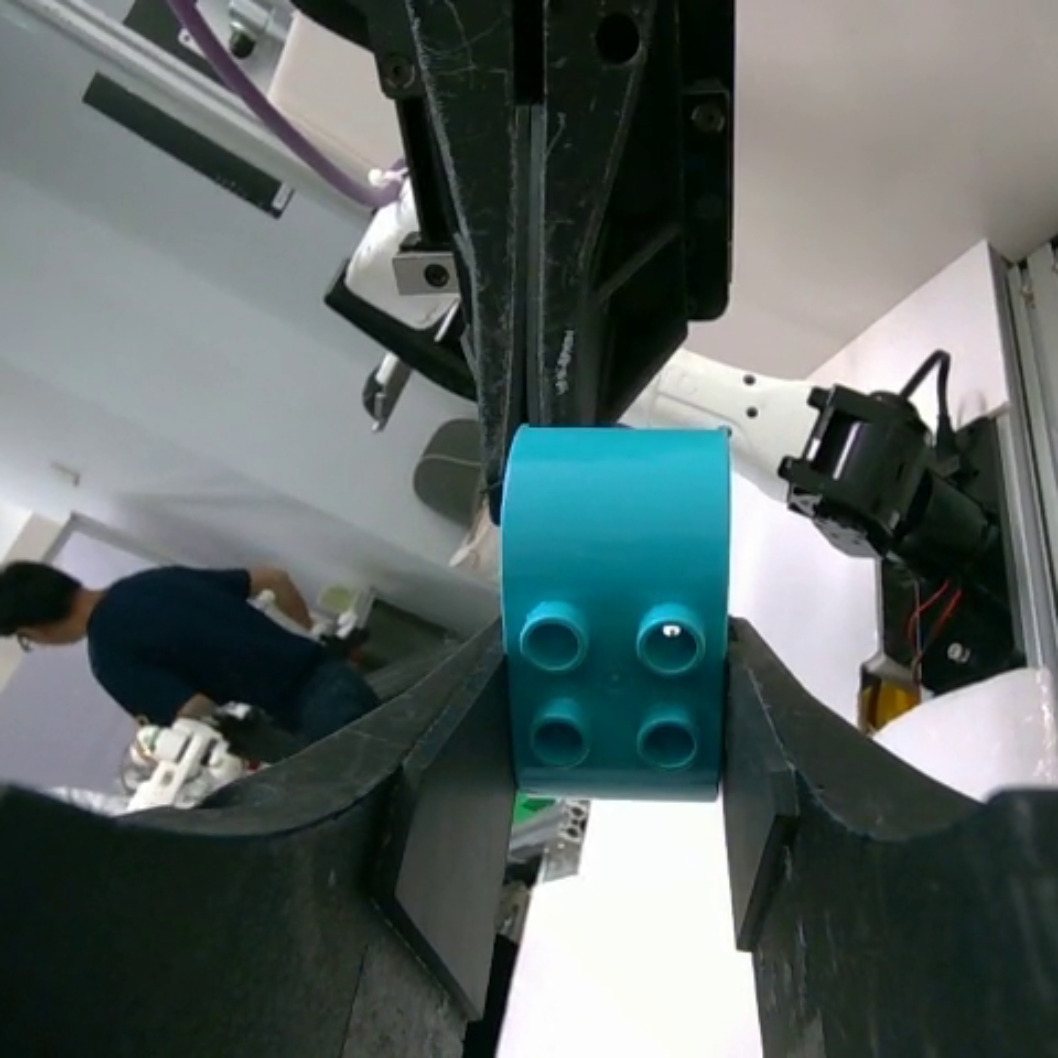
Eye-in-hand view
depth of the cyan lego: 12 cm
width of the cyan lego: 3 cm
the cyan lego tip-to-tip length: 5 cm
